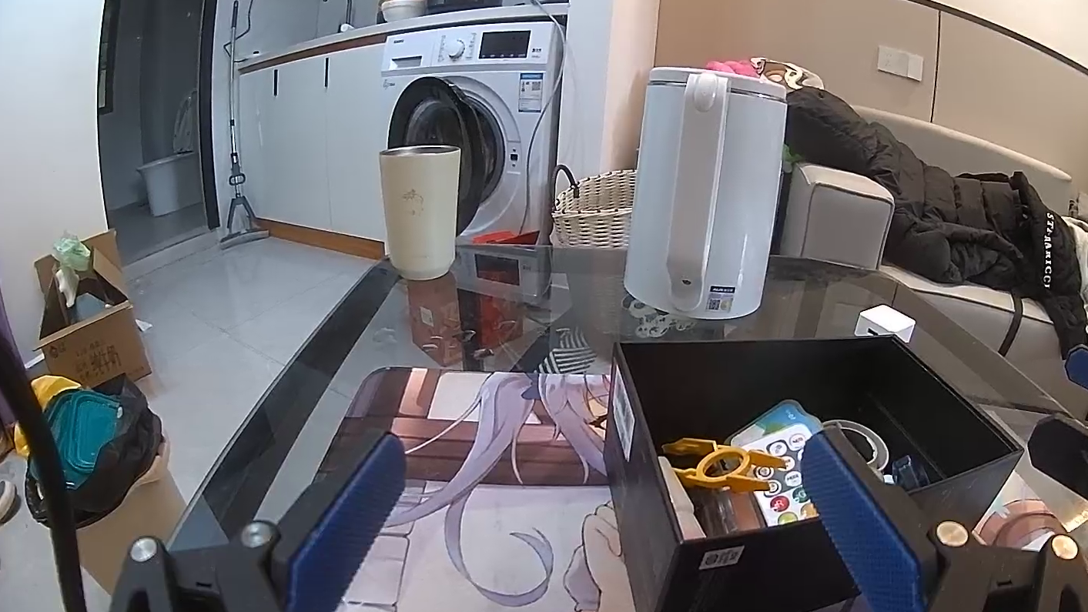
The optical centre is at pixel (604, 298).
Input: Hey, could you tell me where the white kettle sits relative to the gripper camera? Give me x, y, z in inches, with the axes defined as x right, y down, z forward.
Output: (3.0, -3.0, 13.3)
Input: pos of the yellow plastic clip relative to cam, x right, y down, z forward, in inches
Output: (2.3, 3.3, 8.6)
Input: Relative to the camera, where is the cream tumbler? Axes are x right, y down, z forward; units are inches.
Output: (-7.1, -3.2, 16.8)
